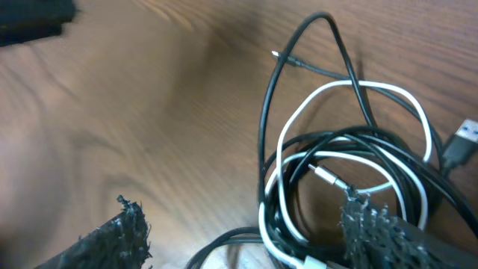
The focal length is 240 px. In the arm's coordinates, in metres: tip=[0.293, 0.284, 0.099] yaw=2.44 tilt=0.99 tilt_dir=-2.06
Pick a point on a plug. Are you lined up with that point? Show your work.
Plug: pixel (461, 143)
Going straight down, the gripper lands at: (277, 245)
Offset right in the image ~ 0.137 m
Offset up in the image ~ 0.064 m
Image right, in the arm's axes = (cos(yaw), sin(yaw)) = (cos(2.44), sin(2.44)) = (-0.764, 0.645)
Image up, in the arm's axes = (-sin(yaw), cos(yaw)) = (-0.645, -0.764)
Move = offset right * image right + offset up * image up = 0.137 * (-0.764, 0.645) + 0.064 * (-0.645, -0.764) = (-0.146, 0.039) m
New position = tip + move = (0.293, 0.284) + (-0.146, 0.039) = (0.147, 0.323) m
Distance to move = sqrt((-0.146)**2 + 0.039**2) = 0.151 m
Lined up (within 0.02 m)? 0.151 >= 0.02, so no
